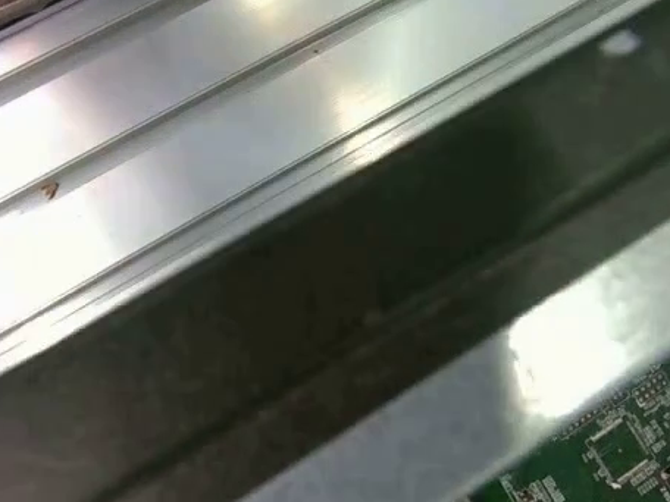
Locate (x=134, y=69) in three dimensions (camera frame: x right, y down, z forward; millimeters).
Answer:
(-74, -67, 211)

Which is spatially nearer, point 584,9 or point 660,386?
point 660,386

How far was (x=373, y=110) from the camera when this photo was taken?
0.712ft

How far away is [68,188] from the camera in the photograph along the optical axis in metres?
0.203

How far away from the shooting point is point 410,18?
0.224 meters

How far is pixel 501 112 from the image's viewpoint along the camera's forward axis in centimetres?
22.1

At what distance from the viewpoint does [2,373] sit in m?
0.187

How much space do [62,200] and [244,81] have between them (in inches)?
3.14

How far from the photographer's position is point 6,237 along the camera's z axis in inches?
7.72

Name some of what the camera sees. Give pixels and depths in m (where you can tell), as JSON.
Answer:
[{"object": "case wall", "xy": [312, 319]}, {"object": "motherboard", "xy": [650, 466], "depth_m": 0.194}, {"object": "table rails", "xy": [194, 113], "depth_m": 0.213}]

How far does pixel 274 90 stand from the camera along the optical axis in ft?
0.702

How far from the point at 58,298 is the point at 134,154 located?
0.058m

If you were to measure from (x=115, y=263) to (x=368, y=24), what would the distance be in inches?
5.15

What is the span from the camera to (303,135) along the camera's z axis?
0.213 m

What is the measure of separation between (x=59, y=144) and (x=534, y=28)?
18.4 centimetres

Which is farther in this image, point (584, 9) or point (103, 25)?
point (584, 9)

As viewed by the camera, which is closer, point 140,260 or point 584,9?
point 140,260

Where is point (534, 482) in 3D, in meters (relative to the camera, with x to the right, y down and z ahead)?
(0.063, 0.073, 0.187)
